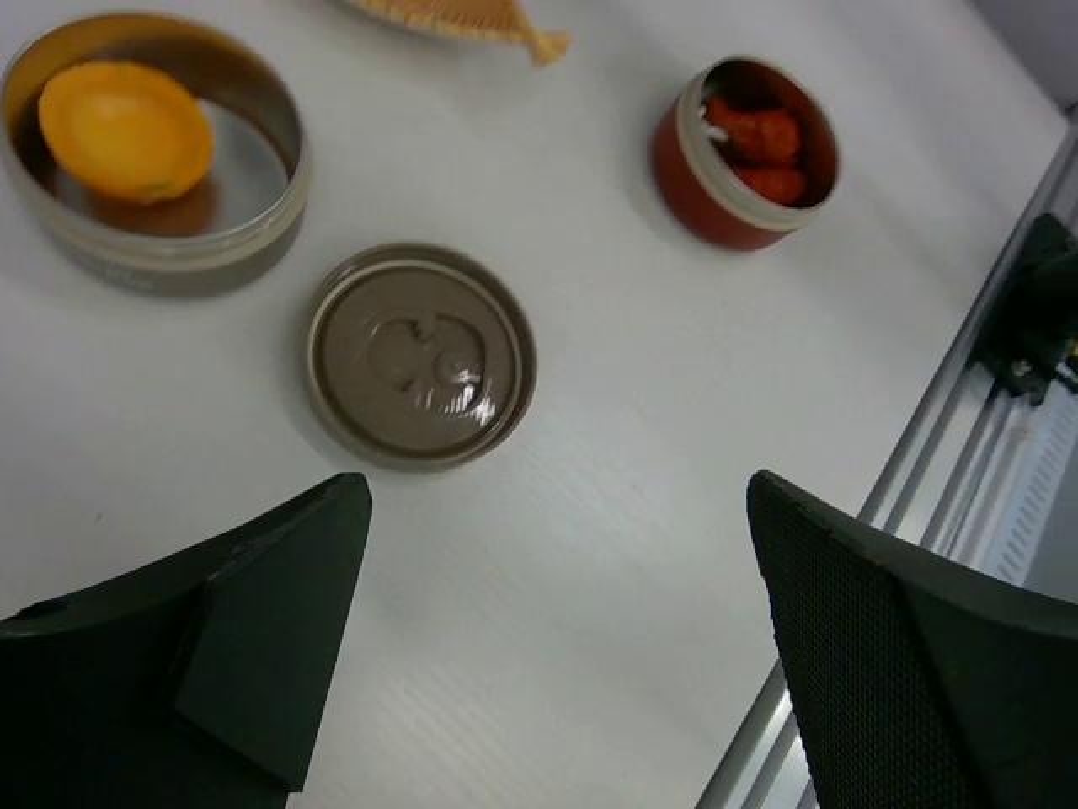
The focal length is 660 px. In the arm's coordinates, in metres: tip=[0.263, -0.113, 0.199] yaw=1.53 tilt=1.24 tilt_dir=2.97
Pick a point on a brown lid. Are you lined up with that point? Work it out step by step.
Brown lid: at (421, 349)
Going straight down, the gripper lands at: (417, 567)
Offset right in the image ~ -0.006 m
Offset up in the image ~ 0.107 m
Image right, in the arm's axes = (cos(yaw), sin(yaw)) = (cos(1.53), sin(1.53)) = (0.041, 0.999)
Image up, in the arm's axes = (-sin(yaw), cos(yaw)) = (-0.999, 0.041)
Move = offset right * image right + offset up * image up = -0.006 * (0.041, 0.999) + 0.107 * (-0.999, 0.041) = (-0.107, -0.002) m
Target = tip + move = (0.263, -0.113) + (-0.107, -0.002) = (0.156, -0.115) m
Length of the move = sqrt((-0.107)**2 + (-0.002)**2) = 0.107 m
Lined up (within 0.02 m)? 0.107 >= 0.02, so no
